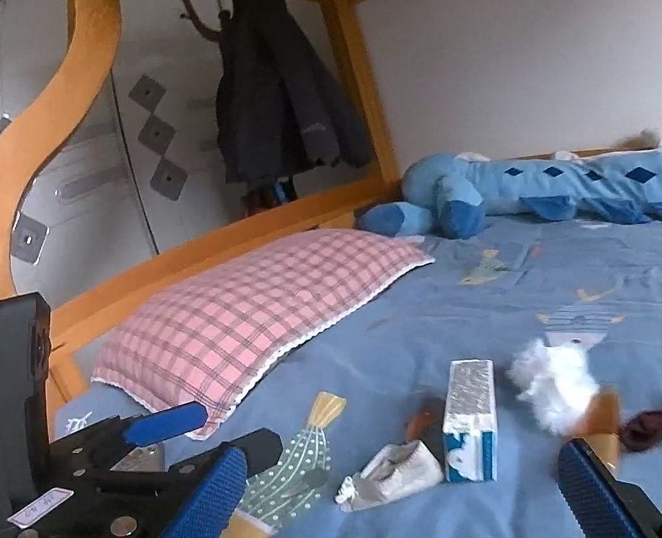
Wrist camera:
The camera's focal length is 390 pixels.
Is a white tissue wad visible? Return a boolean. True
At which pixel can you see the crumpled grey-white wrapper, and how far away, in centimeters? If it isn't there, say 'N/A'. column 394, row 473, 25.5 cm
I wonder if the point at column 492, row 121 is further away from the camera than the point at column 323, row 377. Return a boolean. True
Give a pixel on a long blue plush, and its distance along the optical axis in centimeters. If it isn't there, say 'N/A'. column 593, row 186, 86.0 cm
